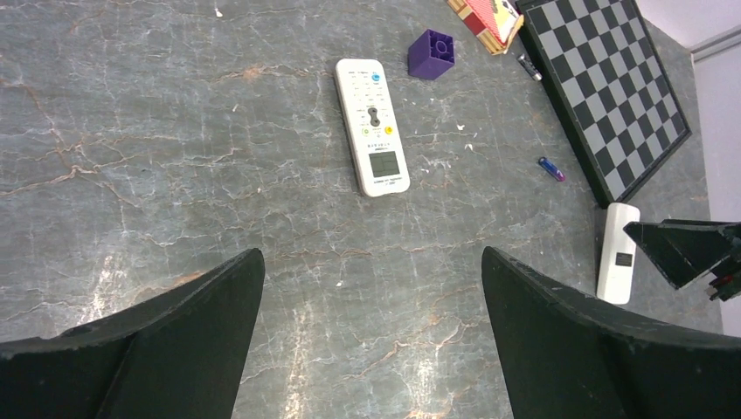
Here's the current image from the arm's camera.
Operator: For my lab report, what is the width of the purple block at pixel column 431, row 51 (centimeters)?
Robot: approx. 4.7 cm
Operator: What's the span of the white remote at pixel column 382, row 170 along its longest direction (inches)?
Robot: approx. 5.1 in
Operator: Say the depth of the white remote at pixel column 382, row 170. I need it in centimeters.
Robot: approx. 34.8 cm
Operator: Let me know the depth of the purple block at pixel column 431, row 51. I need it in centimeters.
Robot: approx. 38.1 cm
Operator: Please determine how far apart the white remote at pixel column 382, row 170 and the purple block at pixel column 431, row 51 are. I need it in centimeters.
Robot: approx. 13.8 cm
